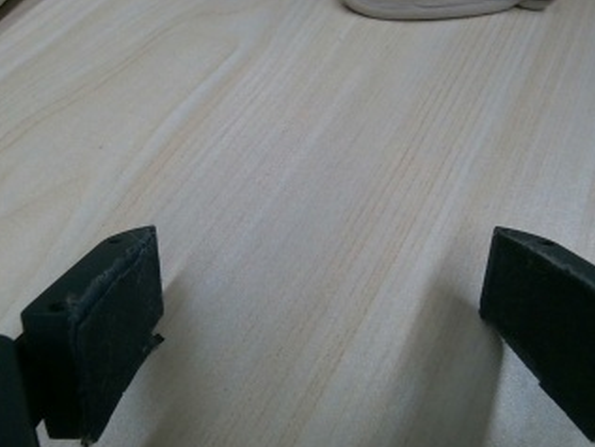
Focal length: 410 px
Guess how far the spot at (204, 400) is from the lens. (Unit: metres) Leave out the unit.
0.094
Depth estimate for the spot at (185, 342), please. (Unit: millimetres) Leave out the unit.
100
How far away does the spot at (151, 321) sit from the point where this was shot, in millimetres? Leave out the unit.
86
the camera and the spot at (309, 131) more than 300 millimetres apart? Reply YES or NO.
NO.
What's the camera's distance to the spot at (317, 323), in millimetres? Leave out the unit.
103
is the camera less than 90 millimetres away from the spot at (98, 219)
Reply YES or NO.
NO.
